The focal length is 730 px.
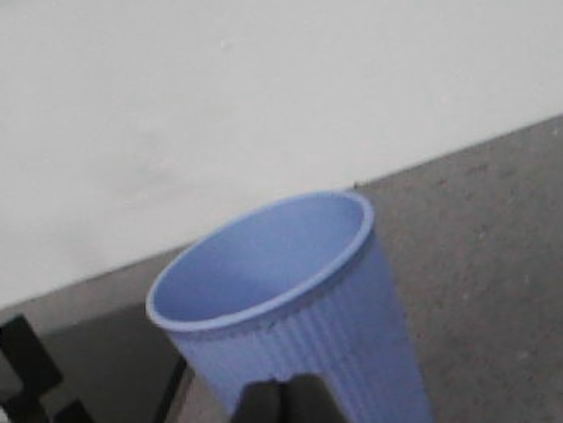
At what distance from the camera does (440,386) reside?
1.028ft

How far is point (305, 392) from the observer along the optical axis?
97 mm

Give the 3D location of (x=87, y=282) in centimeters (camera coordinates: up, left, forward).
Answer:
(-6.0, 16.2, 61.7)

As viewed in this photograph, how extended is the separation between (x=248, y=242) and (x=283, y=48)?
274mm

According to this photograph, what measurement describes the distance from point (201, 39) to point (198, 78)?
0.029 m

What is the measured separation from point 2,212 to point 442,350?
0.419m

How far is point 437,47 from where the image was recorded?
518mm

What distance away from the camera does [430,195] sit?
48.9 cm

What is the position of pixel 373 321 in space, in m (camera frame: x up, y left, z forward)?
(-0.034, -0.028, 0.227)

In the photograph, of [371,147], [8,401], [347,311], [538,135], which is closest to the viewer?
[347,311]

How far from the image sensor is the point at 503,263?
383 mm

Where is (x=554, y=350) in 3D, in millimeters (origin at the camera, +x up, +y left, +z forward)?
(-58, -113, 304)

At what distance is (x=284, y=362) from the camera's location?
21.8 cm

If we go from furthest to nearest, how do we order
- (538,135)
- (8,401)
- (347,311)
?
(538,135)
(8,401)
(347,311)

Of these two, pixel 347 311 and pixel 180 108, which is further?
pixel 180 108

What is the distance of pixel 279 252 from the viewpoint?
284mm

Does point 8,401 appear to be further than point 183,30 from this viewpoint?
No

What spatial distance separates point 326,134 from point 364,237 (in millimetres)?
335

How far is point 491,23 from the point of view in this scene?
50.8 centimetres

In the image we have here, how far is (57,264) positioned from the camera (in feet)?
2.068

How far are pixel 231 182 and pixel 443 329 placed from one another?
26.6 centimetres

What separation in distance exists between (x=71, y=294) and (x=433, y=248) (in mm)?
321
